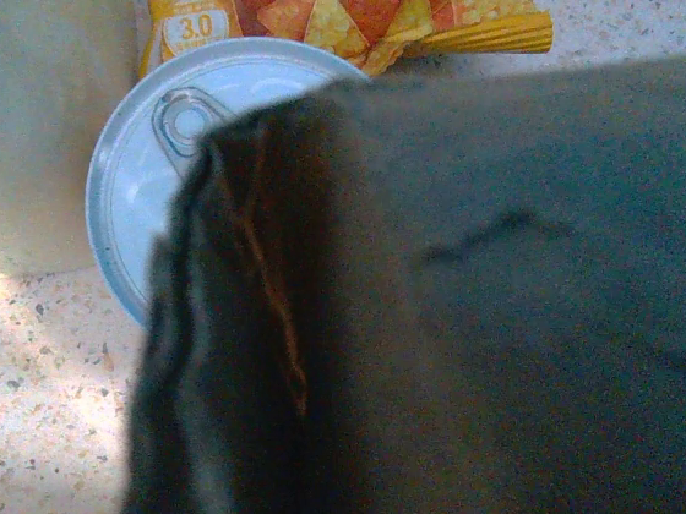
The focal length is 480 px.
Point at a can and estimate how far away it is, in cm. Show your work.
Location: (221, 80)
Opposite edges: (94, 255), (288, 40)
Apparent size = sqrt((288 - 94)^2 + (255 - 40)^2) = 290 px
Physical size: about 6.4 cm
Distance from the camera = focal length * physical size / apparent size = 480 * 6.4 / 290 = 10.6 cm
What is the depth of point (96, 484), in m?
0.155
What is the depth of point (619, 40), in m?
0.181
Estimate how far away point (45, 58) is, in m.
0.100
